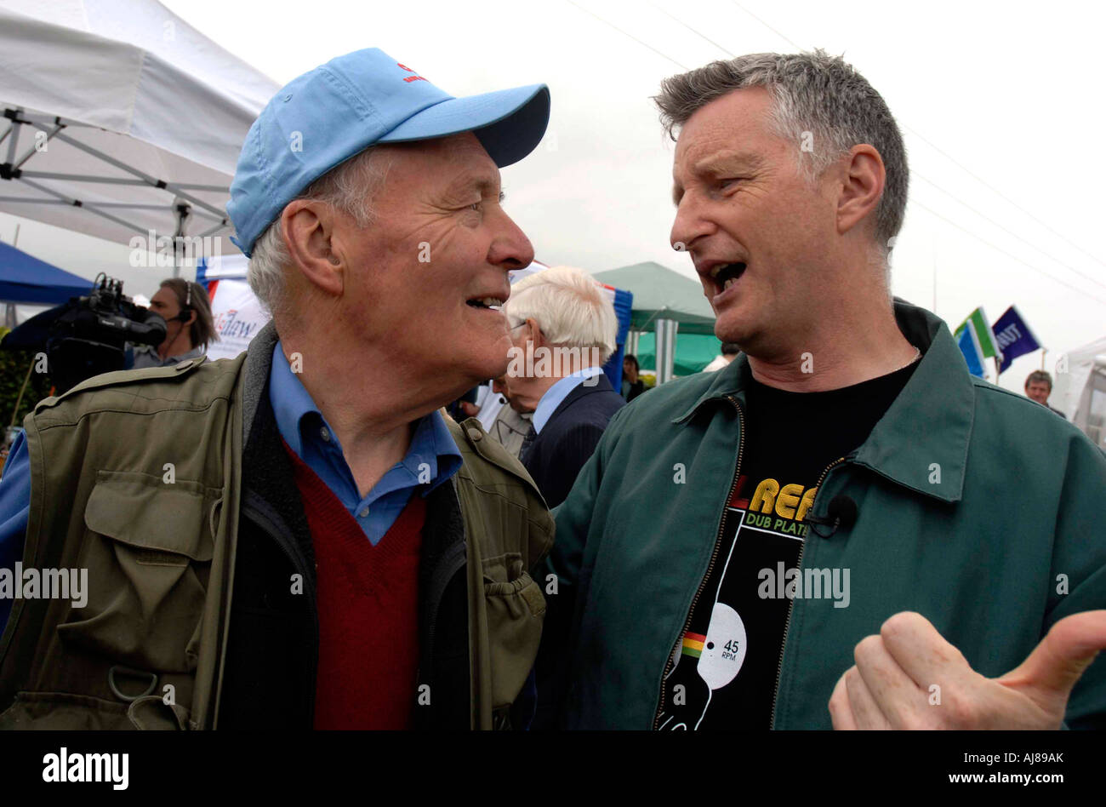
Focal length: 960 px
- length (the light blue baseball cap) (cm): 29.2
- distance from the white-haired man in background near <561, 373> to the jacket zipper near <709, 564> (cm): 92.5
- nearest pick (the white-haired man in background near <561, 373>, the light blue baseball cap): light blue baseball cap
